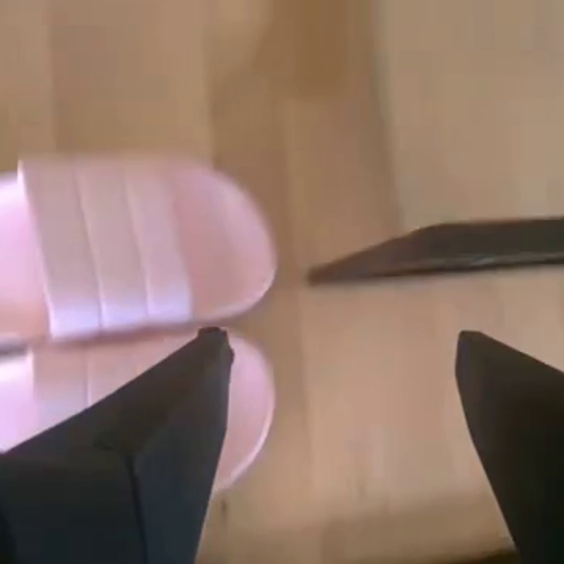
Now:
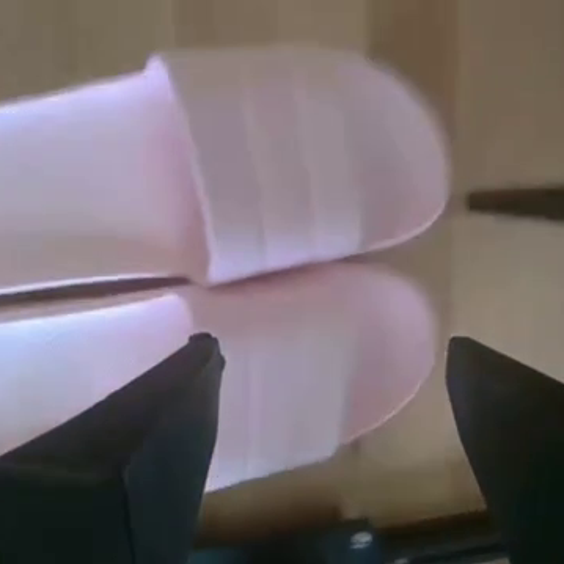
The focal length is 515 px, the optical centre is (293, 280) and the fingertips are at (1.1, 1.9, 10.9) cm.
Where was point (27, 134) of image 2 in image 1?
out of view
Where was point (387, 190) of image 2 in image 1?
[222, 266]
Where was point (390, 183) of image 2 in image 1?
[226, 260]
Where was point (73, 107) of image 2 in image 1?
out of view
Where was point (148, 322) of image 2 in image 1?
[2, 382]
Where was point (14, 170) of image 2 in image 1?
out of view
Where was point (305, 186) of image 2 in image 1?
[138, 260]
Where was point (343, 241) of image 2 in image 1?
[176, 306]
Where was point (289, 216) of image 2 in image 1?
[124, 284]
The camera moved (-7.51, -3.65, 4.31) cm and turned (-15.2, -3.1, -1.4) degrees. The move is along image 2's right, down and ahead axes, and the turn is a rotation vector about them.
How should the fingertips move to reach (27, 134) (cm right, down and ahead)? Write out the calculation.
Same point in image 1: out of view, so can't triangulate
Estimated depth ≈ 23.7 cm
Right of the camera ≈ -12.4 cm
Down from the camera ≈ -6.8 cm
Offset = (right, down, depth) − fingertips = (-12.4, -6.8, 23.7) − (1.1, 1.9, 10.9) = (-13.5, -8.7, 12.8) cm
Between the fingers? no
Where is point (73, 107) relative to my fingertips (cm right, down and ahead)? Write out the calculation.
Same point in image 1: out of view, so can't triangulate
Estimated depth ≈ 23.7 cm
Right of the camera = (x − centre x) × depth ÷ focal length = (73 − 293) × 23.7 ÷ 515 = -10.1 cm
Down from the camera = (y − centre y) × depth ÷ focal length = (107 − 280) × 23.7 ÷ 515 = -8.0 cm
Offset = (right, down, depth) − fingertips = (-10.1, -8.0, 23.7) − (1.1, 1.9, 10.9) = (-11.2, -9.9, 12.8) cm
Between the fingers? no
